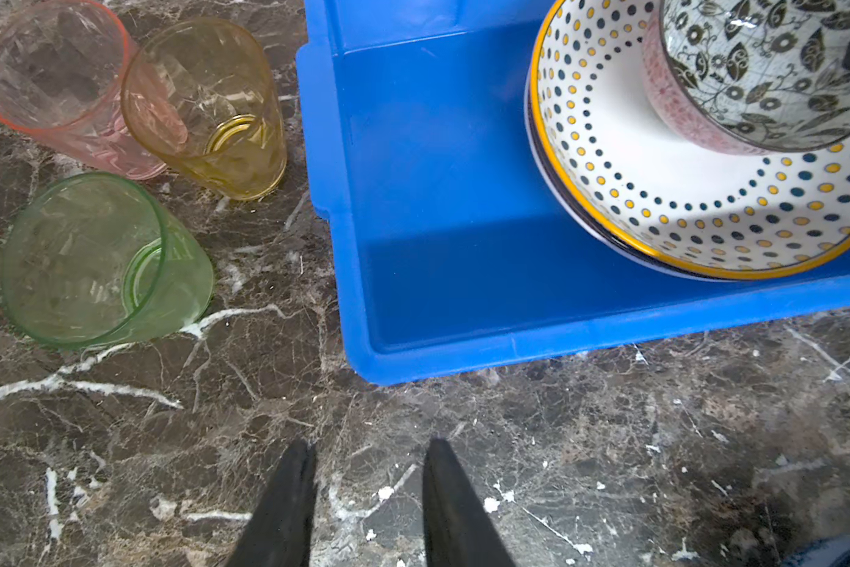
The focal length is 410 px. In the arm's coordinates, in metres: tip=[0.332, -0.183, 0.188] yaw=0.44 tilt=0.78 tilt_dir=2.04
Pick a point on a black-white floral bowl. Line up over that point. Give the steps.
Black-white floral bowl: at (762, 46)
Spot straight below the gripper: (369, 410)
Error right in the image ≈ 0.241 m
Error up in the image ≈ 0.197 m
Image right, in the arm's axes = (cos(yaw), sin(yaw)) = (cos(0.44), sin(0.44)) = (0.905, 0.426)
Image up, in the arm's axes = (-sin(yaw), cos(yaw)) = (-0.426, 0.905)
Move = error right × image right + error up × image up = 0.241 × (0.905, 0.426) + 0.197 × (-0.426, 0.905) = (0.134, 0.281) m
Target = tip + move = (0.332, -0.183) + (0.134, 0.281) = (0.466, 0.098) m
Distance to move = √(0.134² + 0.281²) = 0.311 m
Already lined up (within 0.02 m)? 0.311 ≥ 0.02, so no
